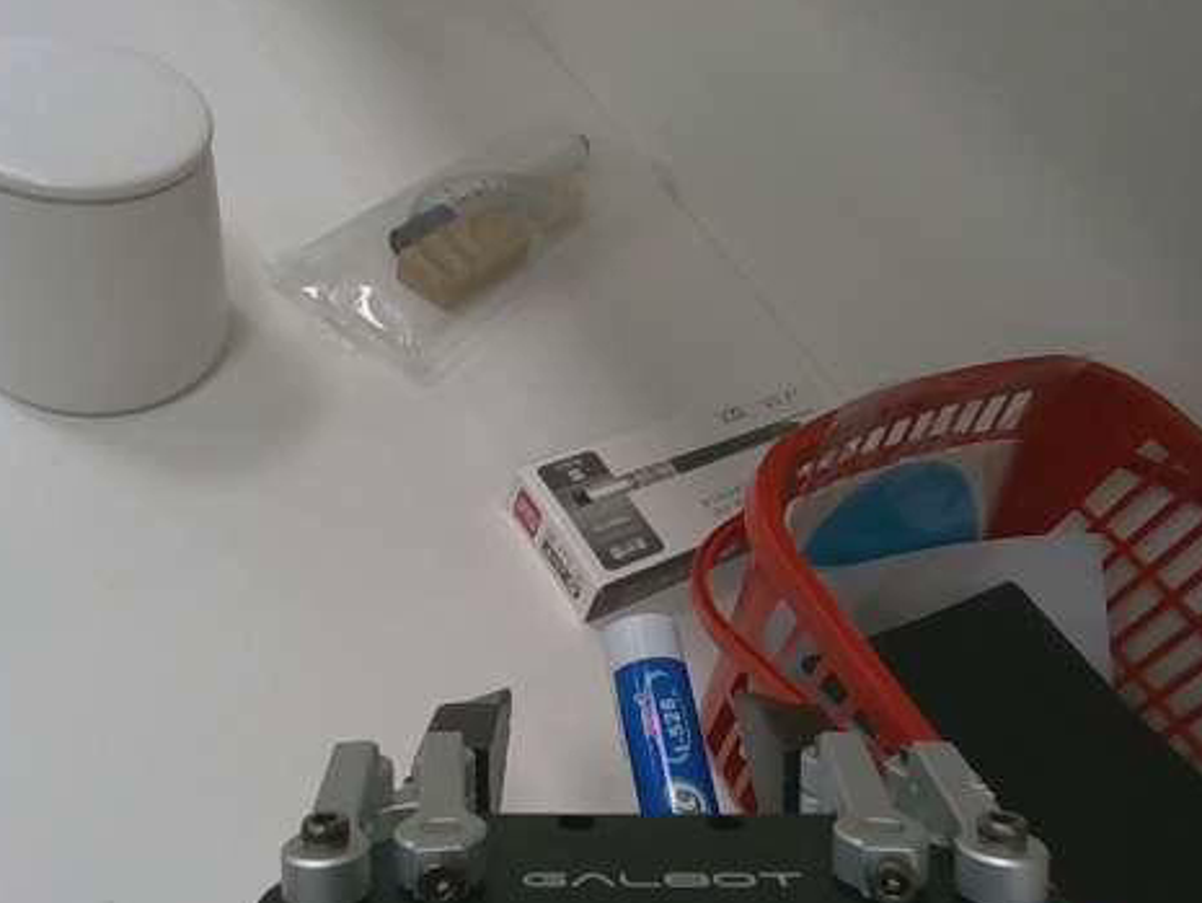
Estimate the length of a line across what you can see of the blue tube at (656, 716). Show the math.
Real span ~ 1.4 cm
Edges: (622, 724), (693, 709)
Span in pixels = sqrt((693 - 622)**2 + (724 - 709)**2) = 73 px
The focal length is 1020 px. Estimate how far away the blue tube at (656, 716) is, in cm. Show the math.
Distance = focal length * real span / span in pixels = 1020 * 1.4 / 73 = 19.6 cm
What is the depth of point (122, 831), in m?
0.274
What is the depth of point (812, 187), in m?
0.455
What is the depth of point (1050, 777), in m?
0.282
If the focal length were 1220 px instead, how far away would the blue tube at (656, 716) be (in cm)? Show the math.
Distance = focal length * real span / span in pixels = 1220 * 1.4 / 73 = 23.4 cm
